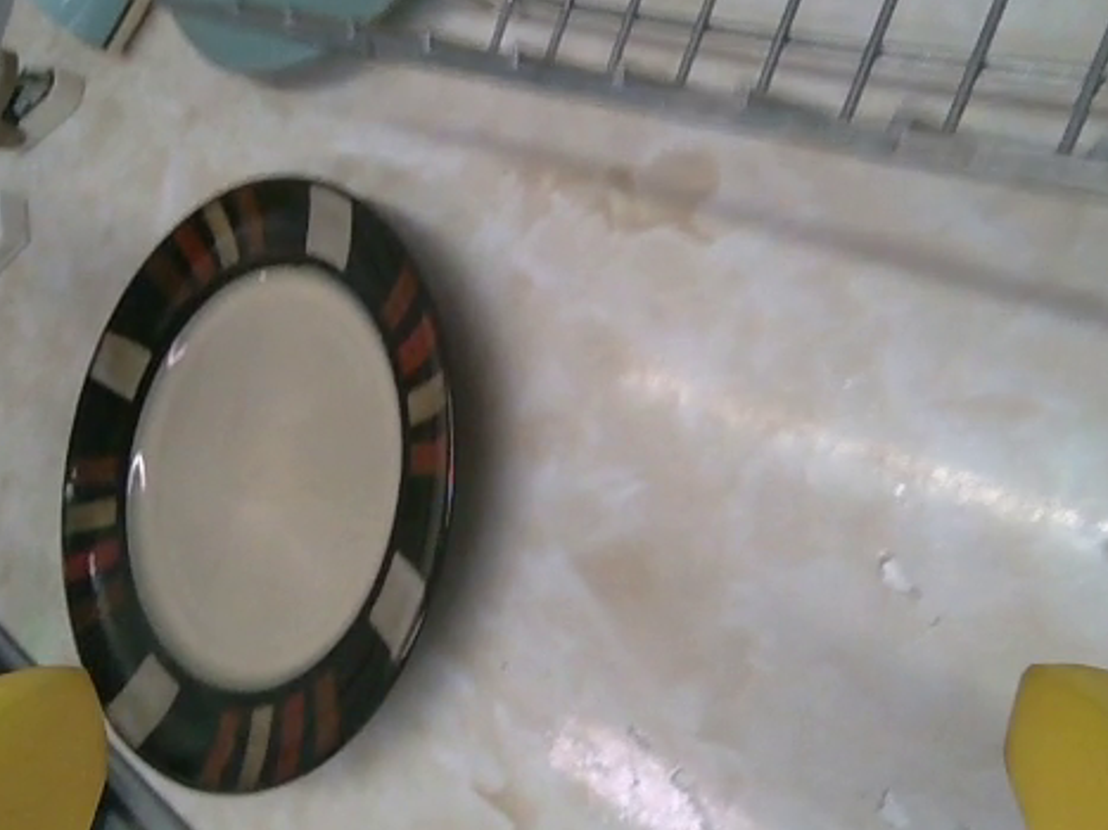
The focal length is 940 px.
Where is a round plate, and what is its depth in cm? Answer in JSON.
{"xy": [262, 458], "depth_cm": 36.1}
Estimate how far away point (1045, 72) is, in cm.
22.7
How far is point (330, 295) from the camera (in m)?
0.35
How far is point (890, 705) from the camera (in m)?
0.22
